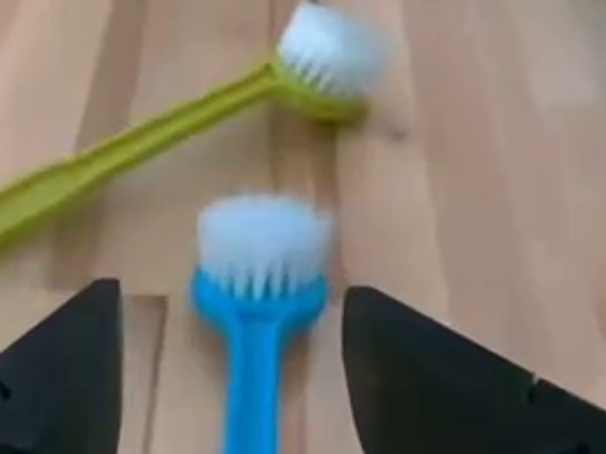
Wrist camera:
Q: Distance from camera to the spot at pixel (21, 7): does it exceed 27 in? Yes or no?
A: No
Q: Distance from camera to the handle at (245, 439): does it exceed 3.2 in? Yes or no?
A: Yes
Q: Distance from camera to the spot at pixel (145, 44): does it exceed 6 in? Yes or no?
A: Yes
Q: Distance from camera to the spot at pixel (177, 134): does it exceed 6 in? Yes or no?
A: Yes
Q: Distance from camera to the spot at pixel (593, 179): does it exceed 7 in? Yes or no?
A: Yes
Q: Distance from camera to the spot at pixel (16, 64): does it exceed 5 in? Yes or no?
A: Yes
